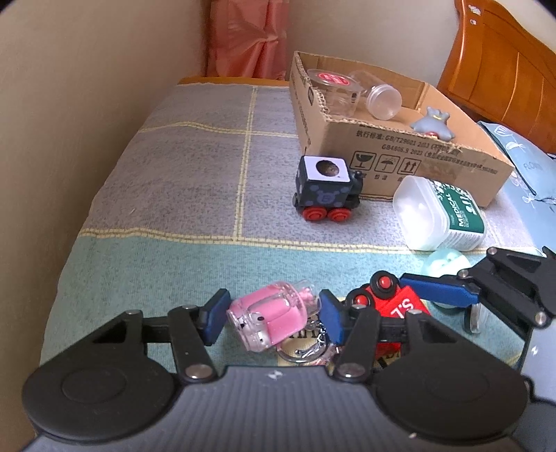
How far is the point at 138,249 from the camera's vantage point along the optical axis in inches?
6.87

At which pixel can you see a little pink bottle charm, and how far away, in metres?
(269, 318), 0.133 metres

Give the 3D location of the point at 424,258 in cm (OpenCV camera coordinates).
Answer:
(13.3, 2.2, 20.2)

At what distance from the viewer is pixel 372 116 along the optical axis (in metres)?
0.32

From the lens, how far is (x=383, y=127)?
0.573 ft

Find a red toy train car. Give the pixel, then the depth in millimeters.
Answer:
(400, 306), 137 millimeters

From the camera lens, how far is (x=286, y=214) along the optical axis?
0.705 ft

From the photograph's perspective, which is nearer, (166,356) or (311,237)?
(166,356)

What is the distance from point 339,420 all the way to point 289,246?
15.7cm

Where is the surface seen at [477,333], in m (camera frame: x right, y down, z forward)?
(0.174, 0.086, 0.159)

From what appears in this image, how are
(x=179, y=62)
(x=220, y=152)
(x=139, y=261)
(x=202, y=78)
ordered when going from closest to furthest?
1. (x=139, y=261)
2. (x=220, y=152)
3. (x=202, y=78)
4. (x=179, y=62)

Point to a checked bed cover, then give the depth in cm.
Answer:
(181, 181), 22.0 cm

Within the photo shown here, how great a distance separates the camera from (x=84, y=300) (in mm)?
144

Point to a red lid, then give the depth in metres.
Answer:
(335, 89), 0.280 metres

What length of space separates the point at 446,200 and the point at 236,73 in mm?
690

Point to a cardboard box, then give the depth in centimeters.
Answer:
(400,150), 18.9 centimeters

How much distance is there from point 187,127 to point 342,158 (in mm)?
186

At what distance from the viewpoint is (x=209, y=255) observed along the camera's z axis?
7.15 inches

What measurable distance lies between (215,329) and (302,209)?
12.3 centimetres

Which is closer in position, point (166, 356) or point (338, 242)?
point (166, 356)

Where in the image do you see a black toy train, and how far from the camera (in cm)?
[328,190], 18.0 cm

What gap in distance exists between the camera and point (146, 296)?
0.15 metres

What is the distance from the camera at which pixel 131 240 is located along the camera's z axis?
177 millimetres
